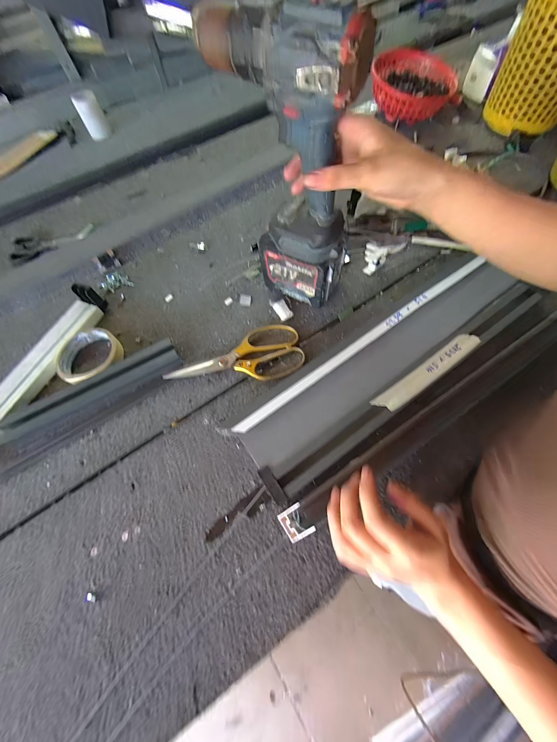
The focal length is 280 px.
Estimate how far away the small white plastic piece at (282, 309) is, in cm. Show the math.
Edge pixels: (276, 301), (289, 320)
True size ≈ 3.5 cm
Size in the image = √((289 − 276)² + (320 − 301)²) = 23 px
Depth = focal length × true size ÷ size in the image = 280 × 3.5 ÷ 23 = 42.6 cm
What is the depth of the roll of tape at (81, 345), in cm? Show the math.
Edge pixels: (57, 375), (119, 340)
True size ≈ 10.4 cm
Size in the image = √((119 − 57)² + (375 − 340)²) = 71 px
Depth = focal length × true size ÷ size in the image = 280 × 10.4 ÷ 71 = 41.0 cm
